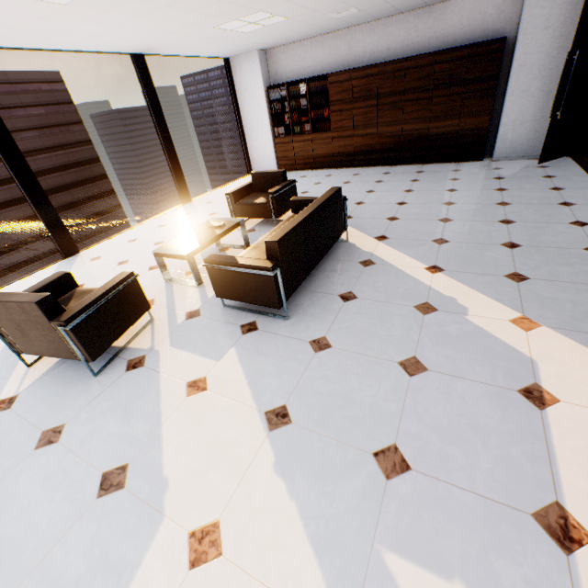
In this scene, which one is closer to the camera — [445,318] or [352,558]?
[352,558]

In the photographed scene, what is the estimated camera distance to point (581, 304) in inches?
97.9

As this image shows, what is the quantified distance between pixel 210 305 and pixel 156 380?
3.48 ft

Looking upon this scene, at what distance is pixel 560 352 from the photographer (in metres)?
2.12

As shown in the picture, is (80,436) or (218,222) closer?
(80,436)

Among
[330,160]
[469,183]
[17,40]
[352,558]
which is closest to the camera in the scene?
[352,558]

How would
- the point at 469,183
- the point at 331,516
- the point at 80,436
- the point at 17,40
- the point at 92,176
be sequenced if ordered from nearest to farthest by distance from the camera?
the point at 331,516, the point at 80,436, the point at 17,40, the point at 469,183, the point at 92,176

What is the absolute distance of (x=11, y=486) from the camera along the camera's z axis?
1864mm

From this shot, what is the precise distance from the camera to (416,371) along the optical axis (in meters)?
2.15

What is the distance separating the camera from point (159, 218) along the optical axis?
21.9ft

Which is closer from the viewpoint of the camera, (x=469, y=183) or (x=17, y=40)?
(x=17, y=40)

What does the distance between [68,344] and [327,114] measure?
7.91 meters

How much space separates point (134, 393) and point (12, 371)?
1495mm

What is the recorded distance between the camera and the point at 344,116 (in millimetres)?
7535

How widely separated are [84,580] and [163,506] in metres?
0.41

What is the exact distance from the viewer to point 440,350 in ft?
7.51

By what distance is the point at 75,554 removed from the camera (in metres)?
1.51

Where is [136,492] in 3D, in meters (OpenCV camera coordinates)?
(-0.92, 1.16, 1.72)

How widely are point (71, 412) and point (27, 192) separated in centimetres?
428

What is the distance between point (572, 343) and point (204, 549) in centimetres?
275

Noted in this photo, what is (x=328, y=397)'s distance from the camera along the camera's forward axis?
6.82ft

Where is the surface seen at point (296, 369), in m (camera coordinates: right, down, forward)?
(0.02, 0.60, 2.33)

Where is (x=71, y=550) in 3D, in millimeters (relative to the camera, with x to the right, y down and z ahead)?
(-1157, 1333, 1526)
